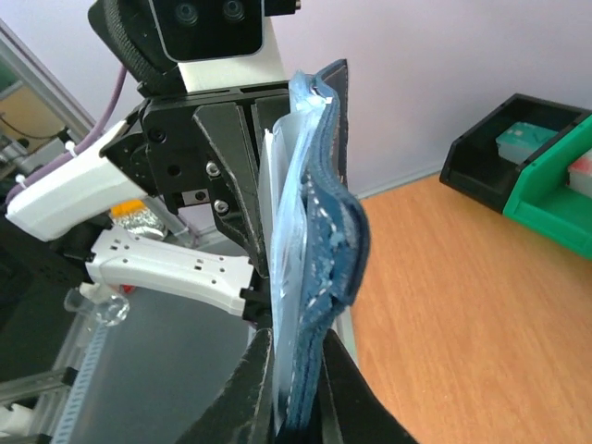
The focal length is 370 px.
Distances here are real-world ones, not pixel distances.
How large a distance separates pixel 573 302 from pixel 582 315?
17 millimetres

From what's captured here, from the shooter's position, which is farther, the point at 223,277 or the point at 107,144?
the point at 223,277

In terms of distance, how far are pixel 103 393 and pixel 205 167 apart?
2.102 ft

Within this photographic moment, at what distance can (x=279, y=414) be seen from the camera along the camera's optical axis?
68 millimetres

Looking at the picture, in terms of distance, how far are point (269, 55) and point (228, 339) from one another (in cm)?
51.8

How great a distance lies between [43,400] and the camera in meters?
0.687

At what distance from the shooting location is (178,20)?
5.69 inches

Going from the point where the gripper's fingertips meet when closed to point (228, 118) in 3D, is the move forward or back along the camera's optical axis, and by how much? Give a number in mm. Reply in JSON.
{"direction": "forward", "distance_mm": 57}

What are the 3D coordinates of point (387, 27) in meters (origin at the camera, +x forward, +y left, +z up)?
(0.547, -0.142, 0.291)

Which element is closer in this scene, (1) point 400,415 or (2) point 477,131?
(1) point 400,415

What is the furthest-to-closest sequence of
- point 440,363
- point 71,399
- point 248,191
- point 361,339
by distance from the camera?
point 71,399
point 361,339
point 440,363
point 248,191

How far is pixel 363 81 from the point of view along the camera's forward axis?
0.604 metres

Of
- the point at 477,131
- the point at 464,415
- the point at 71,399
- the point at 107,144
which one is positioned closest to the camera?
the point at 107,144

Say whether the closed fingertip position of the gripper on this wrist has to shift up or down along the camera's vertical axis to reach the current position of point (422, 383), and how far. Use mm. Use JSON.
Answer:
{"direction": "down", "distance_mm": 164}

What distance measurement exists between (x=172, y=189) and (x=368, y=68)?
49.5 cm

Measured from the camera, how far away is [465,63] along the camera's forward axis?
58.6 cm

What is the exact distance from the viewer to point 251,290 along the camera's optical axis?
17.15 inches

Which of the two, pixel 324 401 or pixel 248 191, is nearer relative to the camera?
pixel 324 401

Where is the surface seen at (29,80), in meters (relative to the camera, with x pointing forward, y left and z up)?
(0.567, 0.417, 0.220)

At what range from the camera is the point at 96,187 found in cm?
32.9

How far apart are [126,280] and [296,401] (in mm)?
432

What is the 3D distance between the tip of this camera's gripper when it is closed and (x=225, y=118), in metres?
0.099

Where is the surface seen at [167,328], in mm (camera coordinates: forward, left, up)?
(675, 234, -204)

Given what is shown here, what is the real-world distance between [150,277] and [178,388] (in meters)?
0.246

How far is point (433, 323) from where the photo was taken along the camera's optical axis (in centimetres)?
47.9

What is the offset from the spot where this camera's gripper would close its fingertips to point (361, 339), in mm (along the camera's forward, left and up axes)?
(410, -94, -134)

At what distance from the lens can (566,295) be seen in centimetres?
43.2
